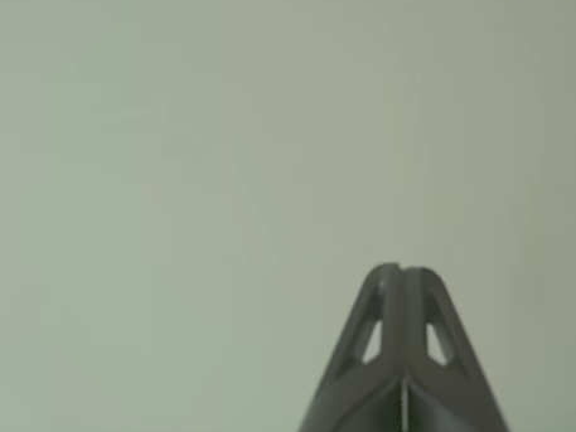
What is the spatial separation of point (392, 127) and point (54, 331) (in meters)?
0.462

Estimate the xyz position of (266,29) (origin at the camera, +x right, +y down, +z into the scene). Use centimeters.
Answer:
(-1.9, -18.0, 61.1)

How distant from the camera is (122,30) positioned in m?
0.620

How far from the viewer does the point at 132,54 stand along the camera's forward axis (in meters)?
0.629

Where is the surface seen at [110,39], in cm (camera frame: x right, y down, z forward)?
(-16.7, -16.8, 62.4)

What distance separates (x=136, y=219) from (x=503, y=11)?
1.450 ft

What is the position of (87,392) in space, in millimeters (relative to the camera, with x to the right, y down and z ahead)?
(-247, 222, 810)

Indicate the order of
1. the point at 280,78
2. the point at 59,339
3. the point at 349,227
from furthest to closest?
the point at 59,339 → the point at 349,227 → the point at 280,78

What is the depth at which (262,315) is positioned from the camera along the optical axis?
2.482 ft

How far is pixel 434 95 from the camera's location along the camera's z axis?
2.057 ft

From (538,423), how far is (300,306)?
39.0 cm

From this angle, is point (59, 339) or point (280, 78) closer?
point (280, 78)

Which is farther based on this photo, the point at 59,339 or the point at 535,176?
the point at 59,339

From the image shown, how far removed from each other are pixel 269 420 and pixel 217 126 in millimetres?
405

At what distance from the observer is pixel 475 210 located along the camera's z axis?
682mm

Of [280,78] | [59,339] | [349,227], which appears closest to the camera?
[280,78]

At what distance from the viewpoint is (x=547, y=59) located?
601 mm

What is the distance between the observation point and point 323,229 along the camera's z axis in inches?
27.67

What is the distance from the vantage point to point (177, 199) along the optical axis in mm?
694

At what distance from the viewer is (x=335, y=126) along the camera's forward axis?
65.0 centimetres

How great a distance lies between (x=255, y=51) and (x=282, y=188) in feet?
0.486

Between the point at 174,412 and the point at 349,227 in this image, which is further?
the point at 174,412

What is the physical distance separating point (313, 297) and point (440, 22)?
1.135ft
